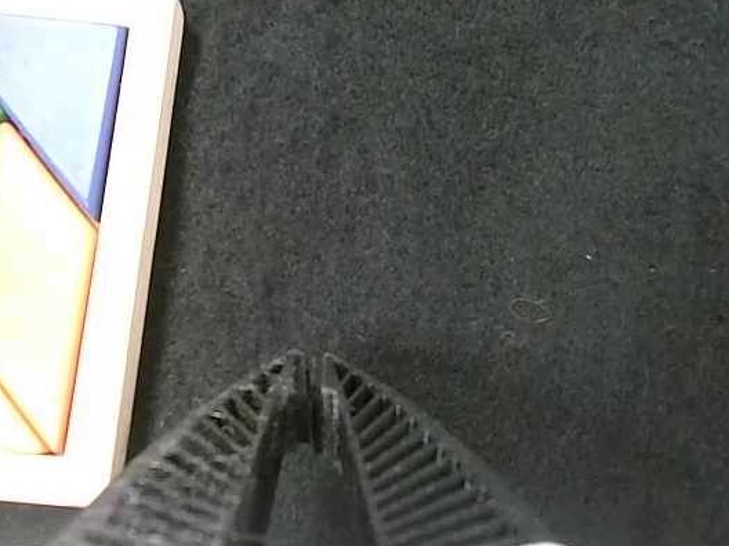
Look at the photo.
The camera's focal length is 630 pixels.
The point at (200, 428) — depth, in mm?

roughly 107 mm

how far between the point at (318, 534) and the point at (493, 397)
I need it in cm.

roughly 5.3 cm

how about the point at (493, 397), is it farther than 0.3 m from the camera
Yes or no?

no

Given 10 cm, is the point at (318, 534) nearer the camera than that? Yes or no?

no

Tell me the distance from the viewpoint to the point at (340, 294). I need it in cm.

roughly 15.7 cm

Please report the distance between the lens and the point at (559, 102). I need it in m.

roughly 0.166 m

